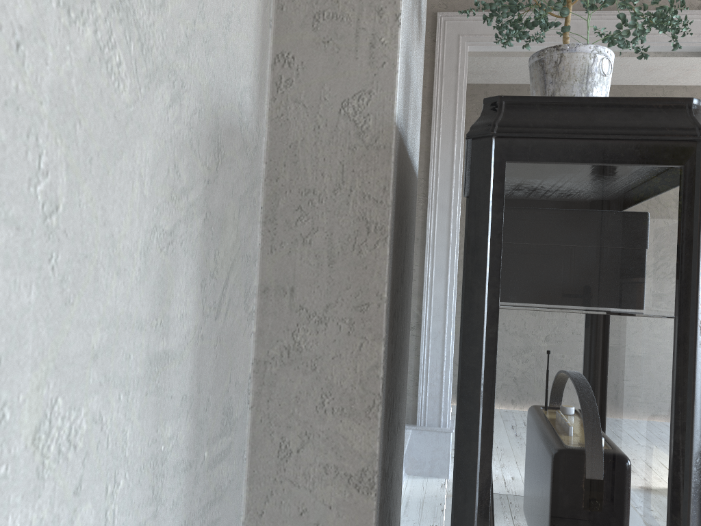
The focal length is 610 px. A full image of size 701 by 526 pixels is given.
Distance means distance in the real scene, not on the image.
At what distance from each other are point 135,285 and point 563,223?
0.52 m

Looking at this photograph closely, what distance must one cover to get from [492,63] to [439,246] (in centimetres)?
260

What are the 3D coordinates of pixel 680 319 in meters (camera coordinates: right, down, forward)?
(0.38, 0.07, 0.76)

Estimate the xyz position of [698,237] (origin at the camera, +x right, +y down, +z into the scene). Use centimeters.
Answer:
(40, -3, 76)

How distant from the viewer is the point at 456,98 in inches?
153

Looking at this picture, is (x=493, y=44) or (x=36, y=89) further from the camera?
(x=493, y=44)

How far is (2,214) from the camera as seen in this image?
400 millimetres

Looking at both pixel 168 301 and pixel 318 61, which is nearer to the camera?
pixel 168 301

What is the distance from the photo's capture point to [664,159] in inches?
30.3

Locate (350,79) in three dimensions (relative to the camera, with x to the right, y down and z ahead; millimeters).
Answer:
(-39, -272, 897)

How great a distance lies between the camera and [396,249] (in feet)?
3.14

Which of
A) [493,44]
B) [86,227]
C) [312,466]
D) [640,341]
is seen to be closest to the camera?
[86,227]

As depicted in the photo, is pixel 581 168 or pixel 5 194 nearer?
pixel 5 194

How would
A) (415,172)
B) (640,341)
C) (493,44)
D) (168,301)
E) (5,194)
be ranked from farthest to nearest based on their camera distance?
(493,44)
(415,172)
(640,341)
(168,301)
(5,194)

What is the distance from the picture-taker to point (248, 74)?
84cm

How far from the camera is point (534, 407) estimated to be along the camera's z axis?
0.78 metres

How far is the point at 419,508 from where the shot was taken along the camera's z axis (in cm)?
327

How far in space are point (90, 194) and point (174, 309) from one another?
190 mm

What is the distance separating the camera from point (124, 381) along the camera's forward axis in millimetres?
559

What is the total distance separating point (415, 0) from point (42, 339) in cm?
89

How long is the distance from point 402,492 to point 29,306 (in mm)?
3368

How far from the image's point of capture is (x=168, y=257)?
2.07 ft

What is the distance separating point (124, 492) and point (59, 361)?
173 millimetres
